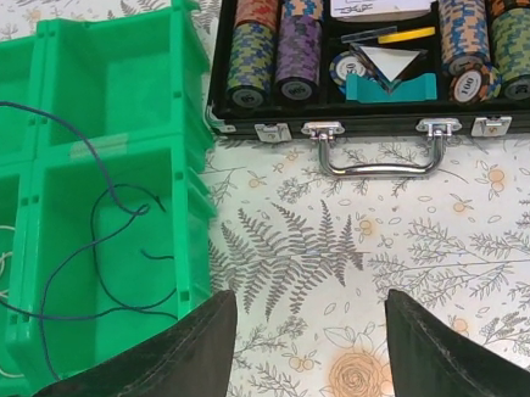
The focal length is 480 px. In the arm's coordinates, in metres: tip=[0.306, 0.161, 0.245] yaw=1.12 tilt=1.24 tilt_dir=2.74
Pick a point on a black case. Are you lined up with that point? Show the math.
Black case: pixel (274, 123)
Going straight down, the gripper lands at: (357, 373)
Error right in the picture ≈ -0.062 m
Error up in the picture ≈ 0.199 m
Picture right, in the arm's axes = (cos(yaw), sin(yaw)) = (cos(1.12), sin(1.12)) = (0.436, 0.900)
Picture up, in the arm's axes = (-sin(yaw), cos(yaw)) = (-0.900, 0.436)
Move = error right × picture right + error up × picture up = -0.062 × (0.436, 0.900) + 0.199 × (-0.900, 0.436) = (-0.206, 0.031) m
New position = tip + move = (0.306, 0.161) + (-0.206, 0.031) = (0.100, 0.192) m
Length of the move = √((-0.206)² + 0.031²) = 0.208 m
Lined up (within 0.02 m)? 0.208 ≥ 0.02, so no
